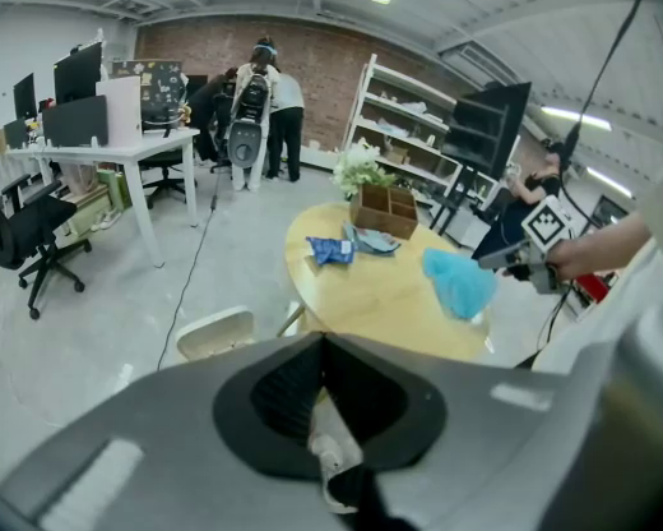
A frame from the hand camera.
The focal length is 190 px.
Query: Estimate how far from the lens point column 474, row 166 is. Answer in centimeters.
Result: 127.2
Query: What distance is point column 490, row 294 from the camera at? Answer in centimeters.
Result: 38.3
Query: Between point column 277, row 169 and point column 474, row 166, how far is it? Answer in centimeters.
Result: 222.6
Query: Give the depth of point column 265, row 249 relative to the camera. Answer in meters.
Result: 1.419
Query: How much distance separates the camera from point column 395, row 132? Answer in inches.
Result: 97.2
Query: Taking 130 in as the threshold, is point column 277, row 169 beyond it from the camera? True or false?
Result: false
